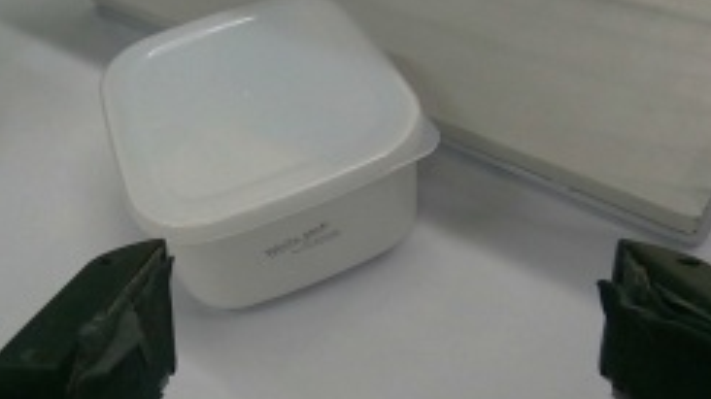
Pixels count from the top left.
**Question:** How far should the jaws open to grab the white box seen at column 263, row 141?
1) 222 mm 2) 447 mm 3) 55 mm 4) 110 mm
**Answer:** 4

